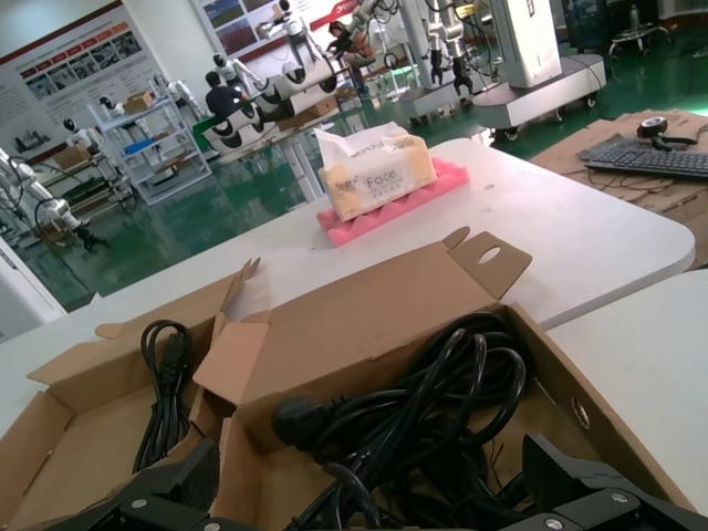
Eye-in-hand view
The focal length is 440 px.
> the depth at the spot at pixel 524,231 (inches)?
19.1 inches
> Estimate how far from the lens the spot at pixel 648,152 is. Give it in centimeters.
122.7 centimeters
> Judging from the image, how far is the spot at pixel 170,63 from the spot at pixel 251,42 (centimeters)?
114.0 centimeters
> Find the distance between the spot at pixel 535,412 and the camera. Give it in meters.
0.298 meters
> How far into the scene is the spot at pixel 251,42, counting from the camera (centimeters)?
595.9 centimeters
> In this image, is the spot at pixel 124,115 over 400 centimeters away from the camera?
yes
